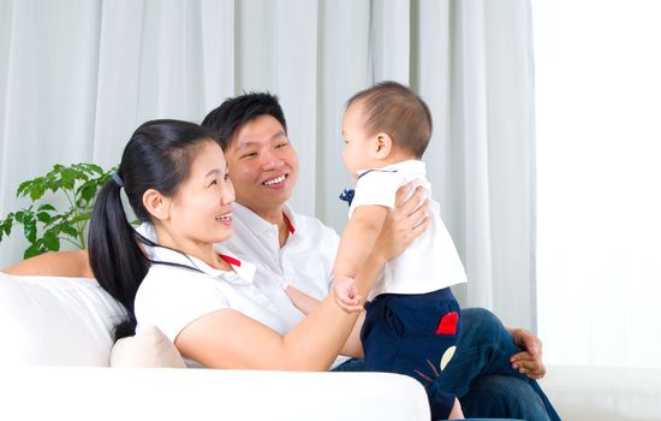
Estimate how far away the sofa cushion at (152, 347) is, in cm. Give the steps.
Edges: (109, 360), (184, 361)
True span ~ 11.4 cm
Apparent span = sqrt((184 - 109)**2 + (361 - 360)**2) = 75 px
Focal length ~ 900 px
Depth = focal length * true span / apparent span = 900 * 11.4 / 75 = 136.8 cm
